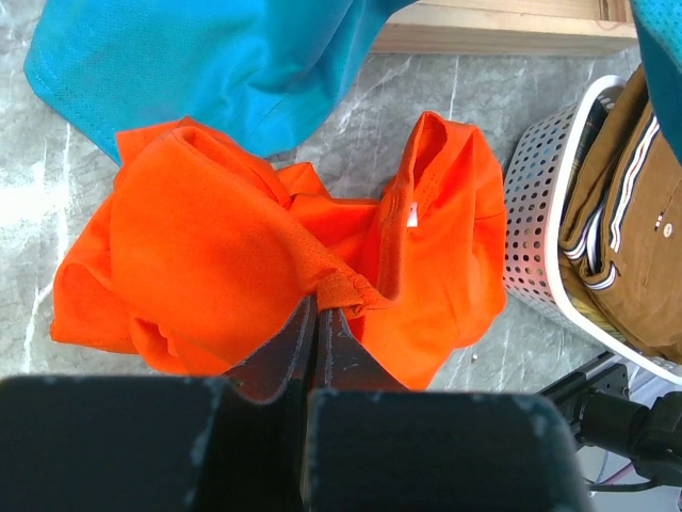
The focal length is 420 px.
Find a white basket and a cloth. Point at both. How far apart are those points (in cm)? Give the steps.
White basket: pixel (536, 181), depth ≈ 37.6 cm
Cloth: pixel (259, 69), depth ≈ 25.6 cm
Offset in the image plane ≈ 23.3 cm
Depth offset = 37.6 − 25.6 = 12.0 cm
Total distance = √(offset in the image plane² + depth offset²) = √(23.3² + 12.0²) = 26.2 cm
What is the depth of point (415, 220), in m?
0.27
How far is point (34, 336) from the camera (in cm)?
23.5
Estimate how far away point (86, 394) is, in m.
0.03
